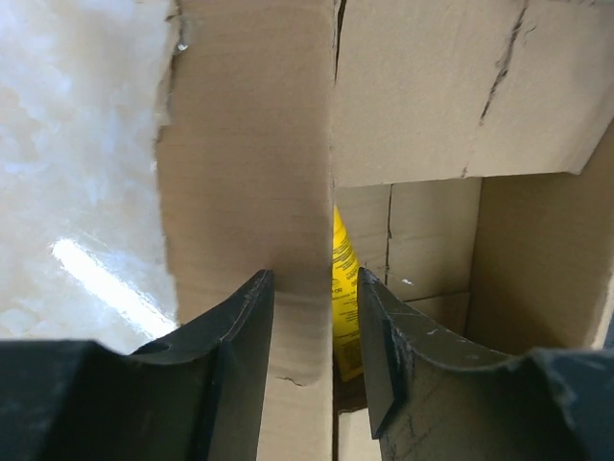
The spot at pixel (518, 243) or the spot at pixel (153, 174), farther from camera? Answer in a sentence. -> The farther one is the spot at pixel (518, 243).
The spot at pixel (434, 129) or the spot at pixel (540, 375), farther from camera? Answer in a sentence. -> The farther one is the spot at pixel (434, 129).
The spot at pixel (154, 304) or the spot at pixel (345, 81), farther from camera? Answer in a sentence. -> The farther one is the spot at pixel (154, 304).
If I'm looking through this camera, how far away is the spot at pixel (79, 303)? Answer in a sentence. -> It's about 219 millimetres away.
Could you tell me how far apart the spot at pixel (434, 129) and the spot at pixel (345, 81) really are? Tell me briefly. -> ~51 millimetres
